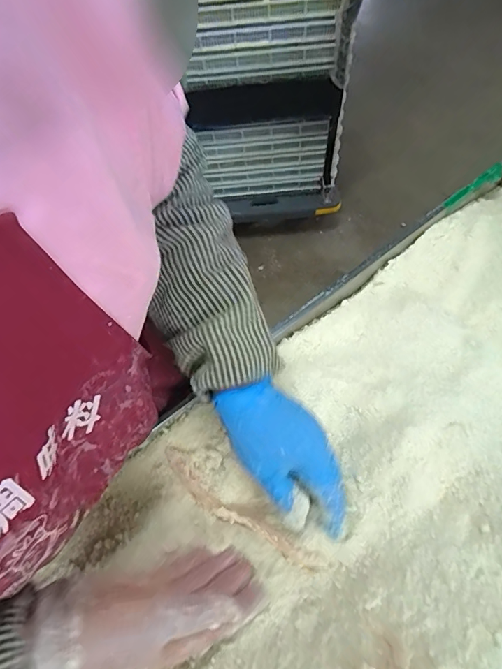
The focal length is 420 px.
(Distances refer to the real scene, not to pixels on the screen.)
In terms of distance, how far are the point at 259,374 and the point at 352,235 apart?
1574 mm

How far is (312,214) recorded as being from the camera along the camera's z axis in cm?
162.5

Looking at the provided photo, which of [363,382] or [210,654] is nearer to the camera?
[210,654]

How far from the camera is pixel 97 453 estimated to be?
0.291 metres

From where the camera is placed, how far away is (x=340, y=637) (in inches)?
13.73

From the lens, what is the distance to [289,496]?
365mm

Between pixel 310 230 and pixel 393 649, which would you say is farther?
pixel 310 230

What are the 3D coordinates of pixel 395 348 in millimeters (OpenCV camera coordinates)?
(170, 16, 494)

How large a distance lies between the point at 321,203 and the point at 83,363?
4.931 ft

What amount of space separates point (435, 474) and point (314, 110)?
126.1 cm

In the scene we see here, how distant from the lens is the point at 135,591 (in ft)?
0.982

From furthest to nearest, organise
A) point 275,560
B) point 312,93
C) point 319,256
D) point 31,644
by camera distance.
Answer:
point 319,256
point 312,93
point 275,560
point 31,644

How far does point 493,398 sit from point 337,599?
26.5 cm

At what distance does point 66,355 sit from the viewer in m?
0.233

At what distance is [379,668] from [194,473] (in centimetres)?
22.4

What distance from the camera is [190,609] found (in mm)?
302

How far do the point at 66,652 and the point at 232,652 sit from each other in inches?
5.90

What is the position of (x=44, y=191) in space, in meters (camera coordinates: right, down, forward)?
(-0.098, -0.068, 0.199)

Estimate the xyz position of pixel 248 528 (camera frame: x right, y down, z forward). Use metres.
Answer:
(-0.002, 0.189, 0.406)

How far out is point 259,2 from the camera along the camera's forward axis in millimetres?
1125

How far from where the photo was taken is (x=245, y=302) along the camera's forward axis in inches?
13.94

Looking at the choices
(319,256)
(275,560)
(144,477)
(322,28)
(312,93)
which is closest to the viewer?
(275,560)

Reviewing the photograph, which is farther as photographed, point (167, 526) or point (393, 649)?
point (167, 526)
